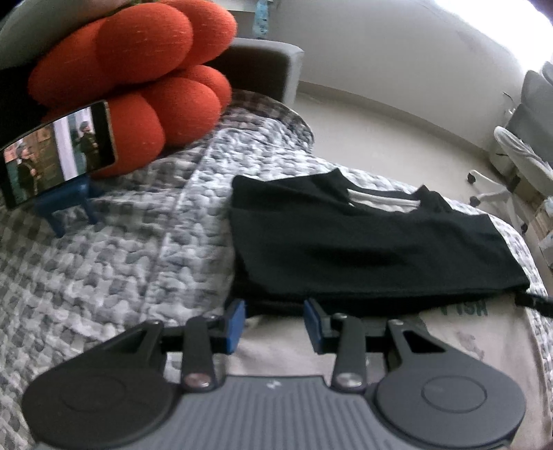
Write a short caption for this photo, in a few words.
Black shirt laid out on a bed

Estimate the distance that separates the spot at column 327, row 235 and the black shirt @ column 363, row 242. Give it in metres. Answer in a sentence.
The distance from the spot at column 327, row 235 to the black shirt @ column 363, row 242 is 0.038 metres.

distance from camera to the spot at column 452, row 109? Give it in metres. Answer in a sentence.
Along the camera's viewing axis, the spot at column 452, row 109 is 1.508 metres out.

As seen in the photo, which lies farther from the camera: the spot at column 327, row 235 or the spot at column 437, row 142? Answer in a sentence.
Checking the spot at column 327, row 235 against the spot at column 437, row 142, the farther from the camera turns out to be the spot at column 437, row 142.

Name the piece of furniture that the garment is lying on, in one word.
Bed

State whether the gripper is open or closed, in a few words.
The gripper is open.

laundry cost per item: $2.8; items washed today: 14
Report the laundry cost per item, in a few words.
$2.8 per item

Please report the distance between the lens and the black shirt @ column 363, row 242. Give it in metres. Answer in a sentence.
Relative to the camera, the black shirt @ column 363, row 242 sits at a depth of 0.242 metres.

